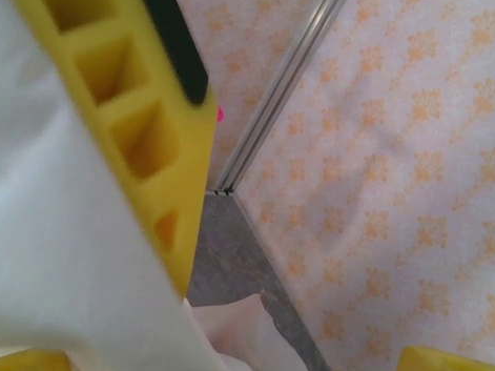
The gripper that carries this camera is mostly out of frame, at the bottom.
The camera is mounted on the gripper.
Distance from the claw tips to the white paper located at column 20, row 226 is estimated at 5.7 centimetres.
